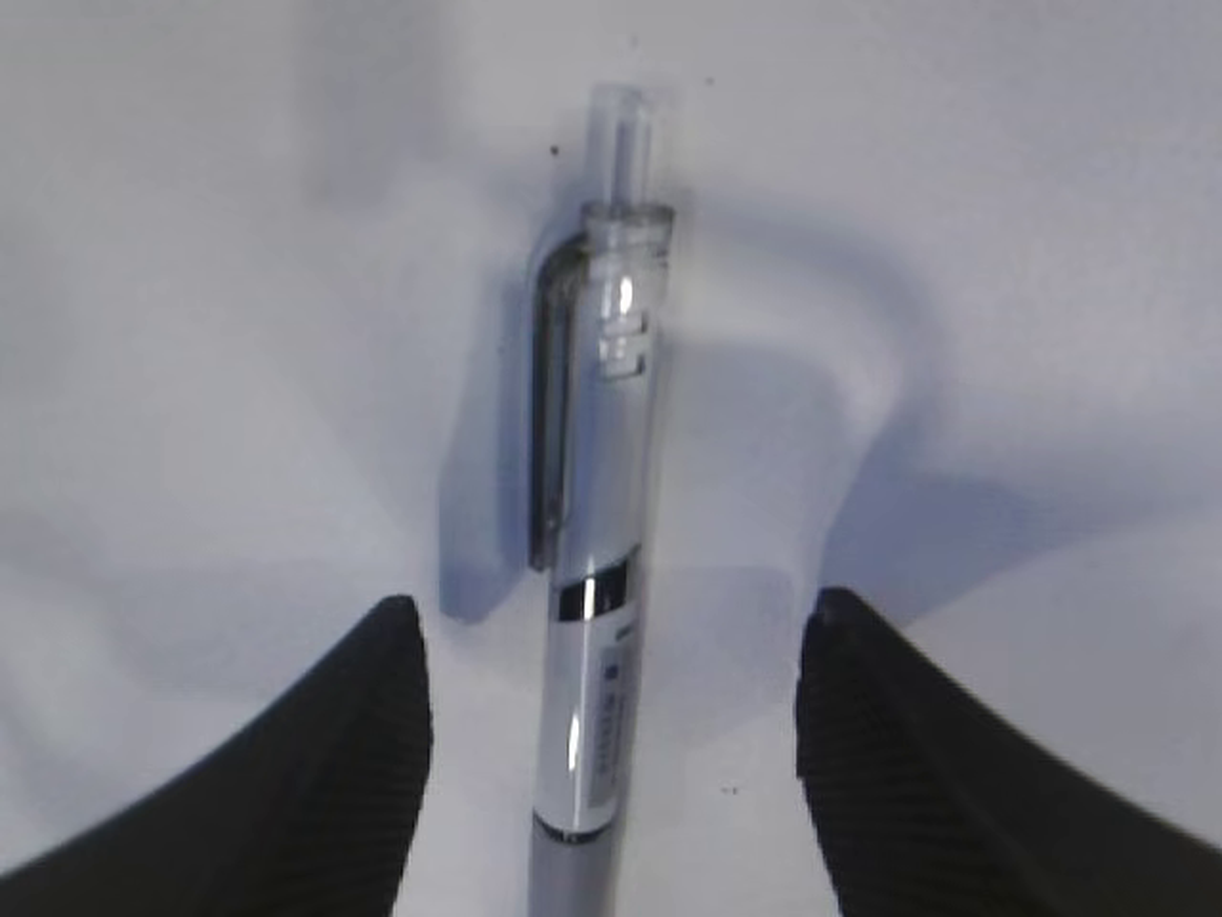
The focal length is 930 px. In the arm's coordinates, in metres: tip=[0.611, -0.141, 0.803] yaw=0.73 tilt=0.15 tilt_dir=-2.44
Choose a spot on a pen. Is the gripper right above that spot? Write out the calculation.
Pen: at (602, 575)
Where the gripper would land: (605, 619)
Offset right in the image ≈ 0.000 m
Offset up in the image ≈ 0.008 m
Image right, in the arm's axes = (cos(yaw), sin(yaw)) = (cos(0.73), sin(0.73)) = (0.745, 0.667)
Image up, in the arm's axes = (-sin(yaw), cos(yaw)) = (-0.667, 0.745)
Move = offset right × image right + offset up × image up = 0.000 × (0.745, 0.667) + 0.008 × (-0.667, 0.745) = (-0.005, 0.006) m
Target = tip + move = (0.611, -0.141) + (-0.005, 0.006) = (0.606, -0.135) m
Length of the move = √((-0.005)² + 0.006²) = 0.008 m
Lined up (within 0.02 m)? 0.008 < 0.02, so yes
